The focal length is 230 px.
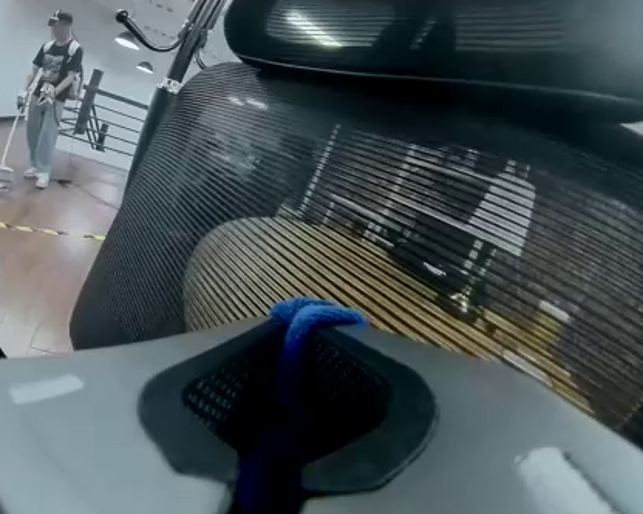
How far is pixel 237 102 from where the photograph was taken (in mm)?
184

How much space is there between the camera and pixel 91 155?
7.019 ft

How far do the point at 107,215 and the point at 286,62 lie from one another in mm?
2178

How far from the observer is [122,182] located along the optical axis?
2.089 metres

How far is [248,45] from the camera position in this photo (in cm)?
16.7

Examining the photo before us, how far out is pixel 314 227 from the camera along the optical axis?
142mm

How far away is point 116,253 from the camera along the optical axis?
212mm

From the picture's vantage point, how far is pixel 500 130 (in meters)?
0.096

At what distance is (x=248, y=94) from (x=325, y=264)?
0.177 m

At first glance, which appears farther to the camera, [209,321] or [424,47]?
[209,321]

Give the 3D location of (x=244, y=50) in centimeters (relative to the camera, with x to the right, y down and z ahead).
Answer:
(-7.6, -21.0, 17.1)

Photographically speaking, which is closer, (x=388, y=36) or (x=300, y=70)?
(x=388, y=36)

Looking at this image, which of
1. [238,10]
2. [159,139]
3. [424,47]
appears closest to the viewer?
[424,47]

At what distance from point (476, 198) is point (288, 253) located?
0.110 metres

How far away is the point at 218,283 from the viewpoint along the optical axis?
0.164 m

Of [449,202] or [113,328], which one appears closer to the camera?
[449,202]

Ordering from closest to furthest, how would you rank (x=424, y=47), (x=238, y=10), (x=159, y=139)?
(x=424, y=47) → (x=238, y=10) → (x=159, y=139)

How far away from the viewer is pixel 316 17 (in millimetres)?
134

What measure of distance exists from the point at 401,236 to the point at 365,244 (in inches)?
0.77

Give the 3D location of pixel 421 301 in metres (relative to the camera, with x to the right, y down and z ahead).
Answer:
(0.048, 0.023, 0.113)

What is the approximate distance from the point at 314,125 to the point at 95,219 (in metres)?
2.102

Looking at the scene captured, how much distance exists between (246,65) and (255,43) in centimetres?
2.9

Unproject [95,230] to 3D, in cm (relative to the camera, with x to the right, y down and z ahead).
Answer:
(-161.3, -9.8, 123.8)
